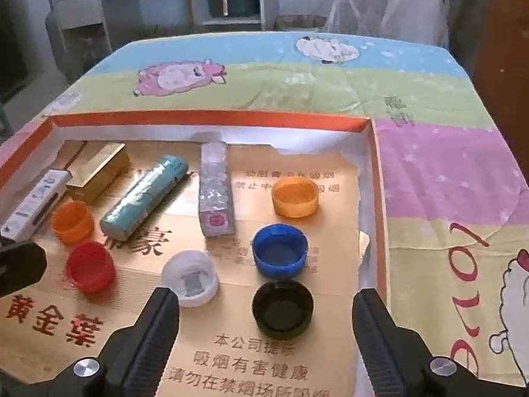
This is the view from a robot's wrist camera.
Between the blue cap at (280, 247) and the red cap at (90, 266), the distance is 114mm.
In reality, the black cap at (283, 306) is 30mm wide.
distance from the cartoon-print cloth at (476, 274) to the black cap at (283, 306) is roughly 122mm
